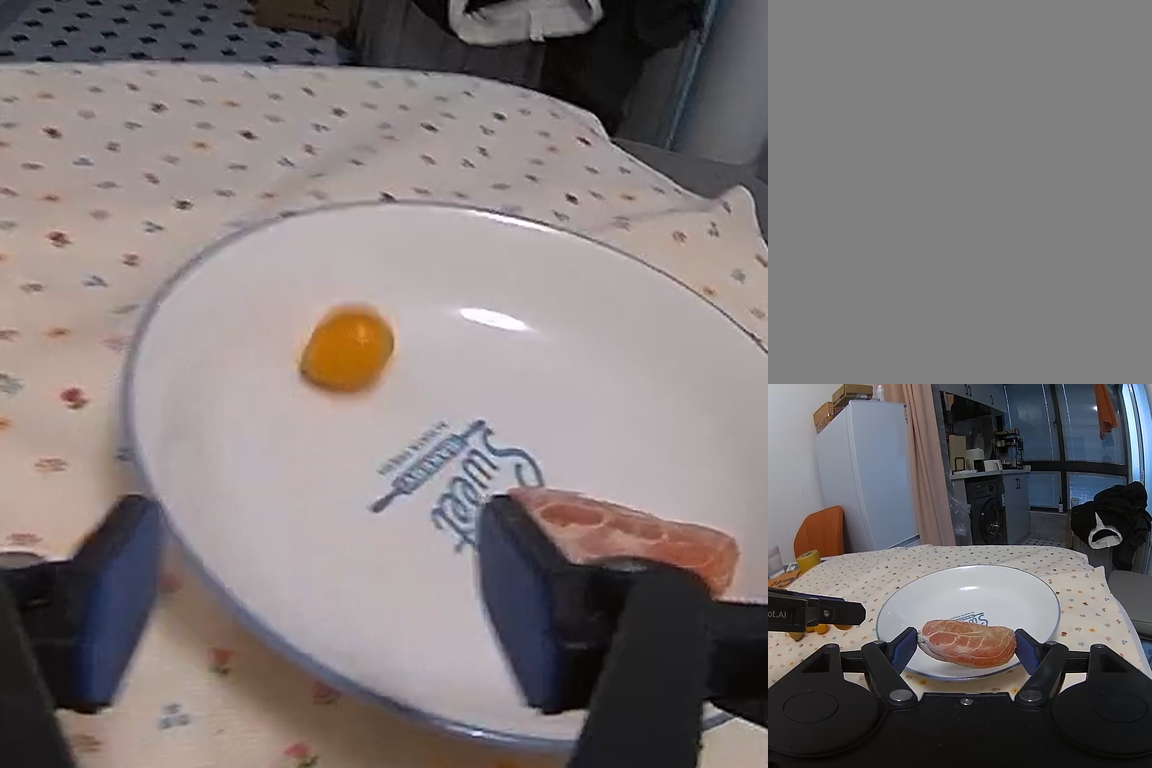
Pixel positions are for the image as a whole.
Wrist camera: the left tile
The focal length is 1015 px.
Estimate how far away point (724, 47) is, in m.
1.215
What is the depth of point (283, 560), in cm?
25.2
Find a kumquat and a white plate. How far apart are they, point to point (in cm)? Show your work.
Kumquat: at (345, 346), depth ≈ 30.5 cm
White plate: at (661, 323), depth ≈ 33.1 cm
Offset in the image plane ≈ 10.8 cm
Depth offset = 33.1 - 30.5 = 2.6 cm
Straight-line distance = √(offset in the image plane² + depth offset²) = √(10.8² + 2.6²) = 11.1 cm
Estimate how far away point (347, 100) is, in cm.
50.7
